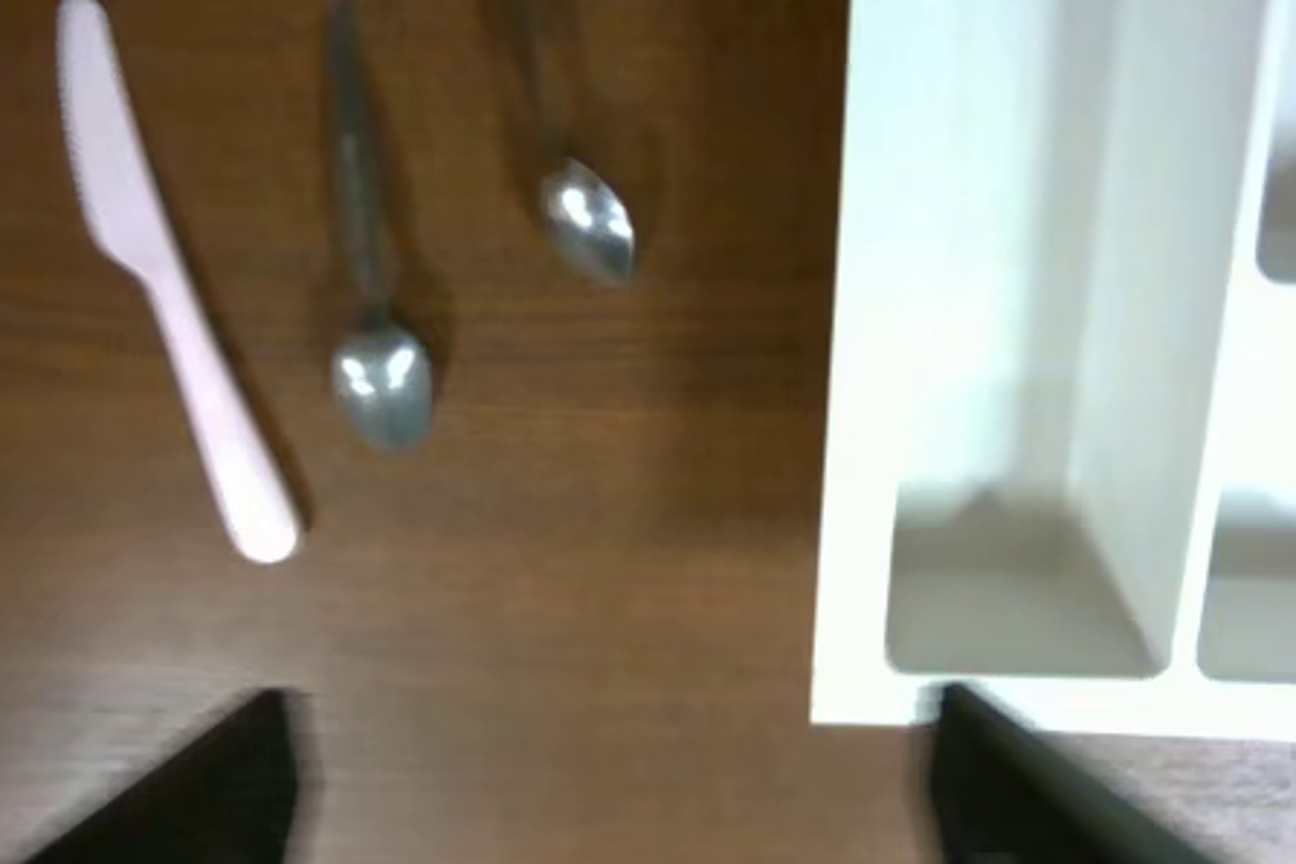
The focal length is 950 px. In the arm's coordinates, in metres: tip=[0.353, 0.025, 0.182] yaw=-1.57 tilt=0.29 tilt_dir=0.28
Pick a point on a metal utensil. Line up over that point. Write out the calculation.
Metal utensil: pixel (581, 210)
Going straight down, the gripper lands at: (671, 402)
Error right in the picture ≈ -0.027 m
Error up in the picture ≈ 0.056 m
Picture right, in the arm's axes = (cos(yaw), sin(yaw)) = (cos(-1.57), sin(-1.57)) = (0.001, -1.000)
Picture up, in the arm's axes = (-sin(yaw), cos(yaw)) = (1.000, 0.001)
Move = error right * picture right + error up * picture up = -0.027 * (0.001, -1.000) + 0.056 * (1.000, 0.001) = (0.056, 0.027) m
Goal = tip + move = (0.353, 0.025) + (0.056, 0.027) = (0.409, 0.052) m
Length of the move = sqrt(0.056^2 + 0.027^2) = 0.062 m
Lined up to begin with (within 0.02 m)? 0.062 >= 0.02, so no
